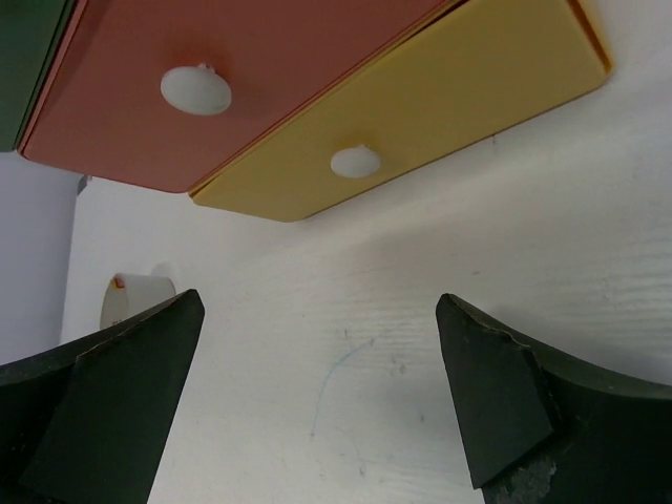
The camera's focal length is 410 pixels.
Input: How far does the surface at (533, 357) lie from the point of view of this shot, in cm?
Output: Roughly 8.8 centimeters.
Input: Tell me how far it is between the yellow drawer at (462, 105) and the orange drawer at (242, 53). (Unit: cm)
Output: Roughly 7.8 centimeters.
Input: Which has the larger distance to the camera, the yellow drawer at (462, 105) or the orange drawer at (242, 53)?
Output: The yellow drawer.
